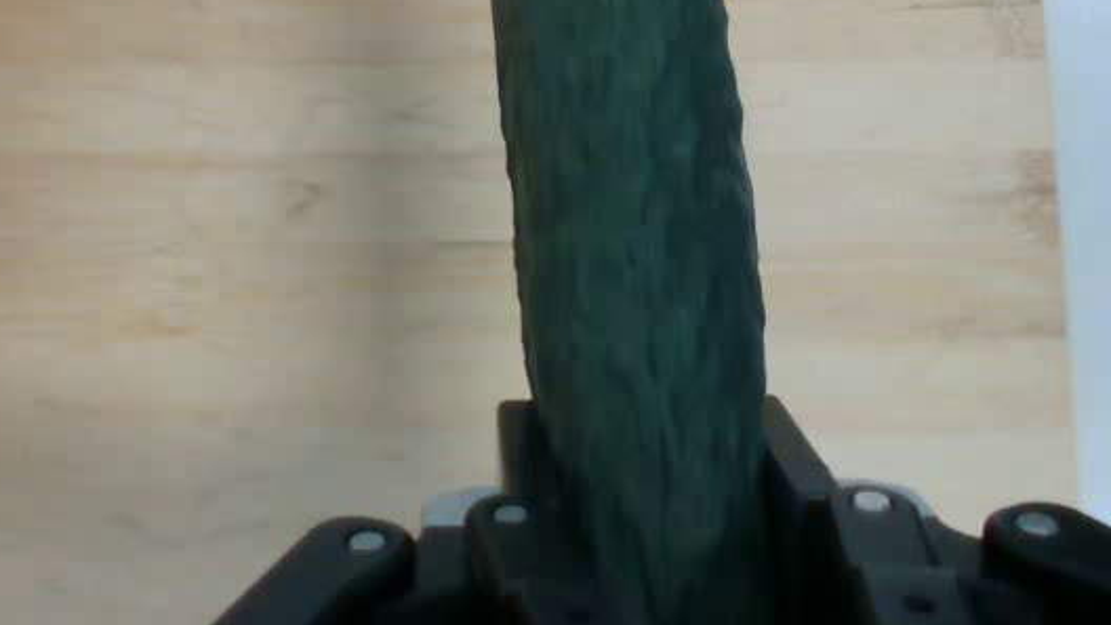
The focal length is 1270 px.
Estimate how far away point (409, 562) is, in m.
0.14
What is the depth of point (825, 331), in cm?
31.7
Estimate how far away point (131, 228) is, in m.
0.33
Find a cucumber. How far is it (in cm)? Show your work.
Pixel: (640, 299)
Opposite edges: (516, 254), (755, 230)
Apparent size = sqrt((755 - 516)^2 + (254 - 230)^2) = 240 px
Physical size: about 3.2 cm
Depth = focal length * physical size / apparent size = 1270 * 3.2 / 240 = 16.9 cm
